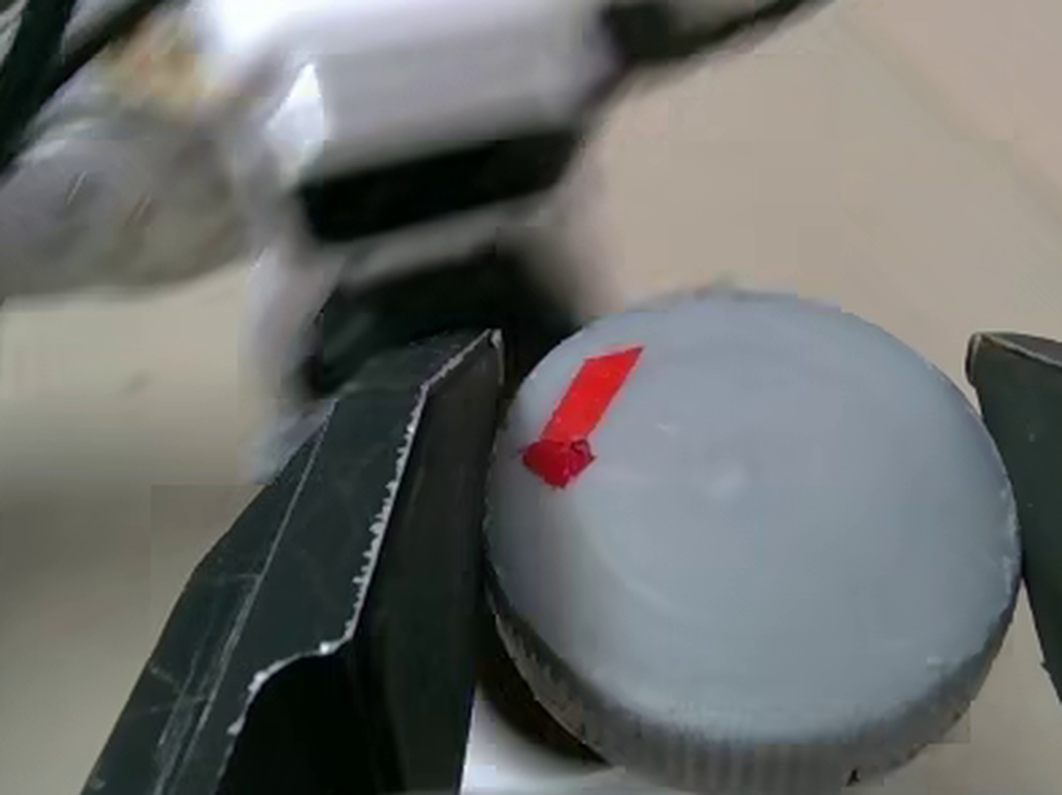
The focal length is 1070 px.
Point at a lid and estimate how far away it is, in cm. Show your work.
Pixel: (750, 567)
Opposite edges: (486, 543), (1020, 543)
Apparent size = 1020 - 486 = 534 px
True size ≈ 4.3 cm
Distance = focal length × true size / apparent size = 1070 × 4.3 / 534 = 8.6 cm
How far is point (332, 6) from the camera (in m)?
0.132
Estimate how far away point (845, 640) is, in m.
0.079
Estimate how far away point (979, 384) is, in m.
0.103
